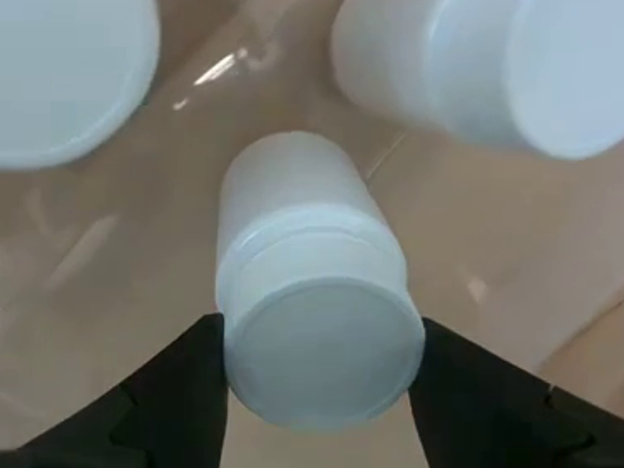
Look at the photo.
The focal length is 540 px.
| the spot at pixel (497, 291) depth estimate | 8.1 inches. |
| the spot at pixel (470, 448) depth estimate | 3.1 inches. |
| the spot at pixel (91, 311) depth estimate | 6.3 inches. |
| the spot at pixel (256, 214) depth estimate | 4.4 inches. |
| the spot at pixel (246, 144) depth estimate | 6.2 inches. |
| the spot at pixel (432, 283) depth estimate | 7.7 inches. |
